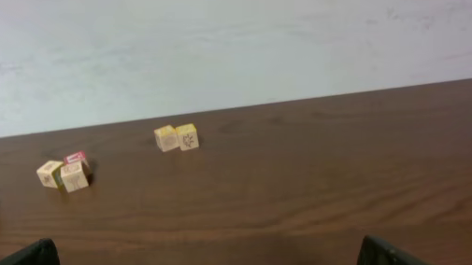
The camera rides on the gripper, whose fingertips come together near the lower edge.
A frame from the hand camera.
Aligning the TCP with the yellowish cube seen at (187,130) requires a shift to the left.
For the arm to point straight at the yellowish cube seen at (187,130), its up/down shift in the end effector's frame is 9.3 cm down.
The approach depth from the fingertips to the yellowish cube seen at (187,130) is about 37.3 cm.
